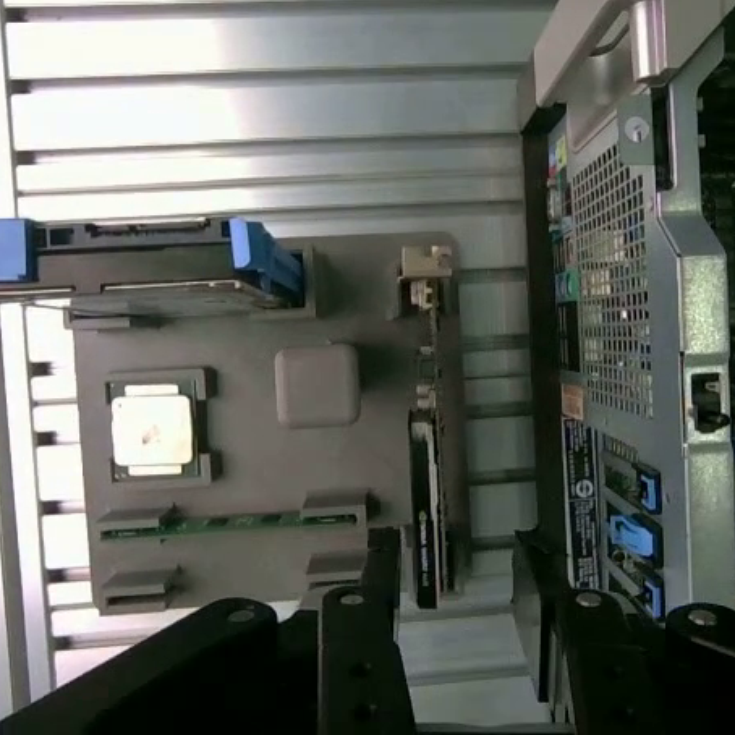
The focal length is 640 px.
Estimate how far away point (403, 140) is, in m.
0.37
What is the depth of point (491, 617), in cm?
38.1
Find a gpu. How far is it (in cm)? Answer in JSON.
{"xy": [426, 494], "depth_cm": 29.5}
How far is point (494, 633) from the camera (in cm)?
38.1
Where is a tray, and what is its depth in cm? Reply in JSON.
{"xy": [319, 387], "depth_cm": 22.5}
